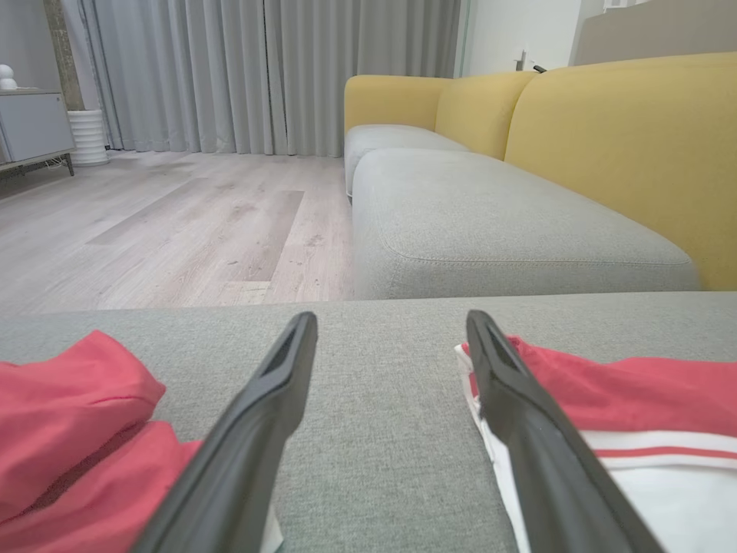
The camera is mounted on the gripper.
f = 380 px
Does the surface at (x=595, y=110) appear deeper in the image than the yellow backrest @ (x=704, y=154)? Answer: Yes.
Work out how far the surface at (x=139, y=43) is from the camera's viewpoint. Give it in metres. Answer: Approx. 3.009 m.
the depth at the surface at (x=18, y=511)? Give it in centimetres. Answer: Approx. 11.4 cm.
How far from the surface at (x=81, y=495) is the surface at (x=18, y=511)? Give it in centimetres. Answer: Approx. 1.7 cm.
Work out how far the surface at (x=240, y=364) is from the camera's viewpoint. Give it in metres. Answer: Approx. 0.248 m.
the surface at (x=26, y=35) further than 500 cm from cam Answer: No.
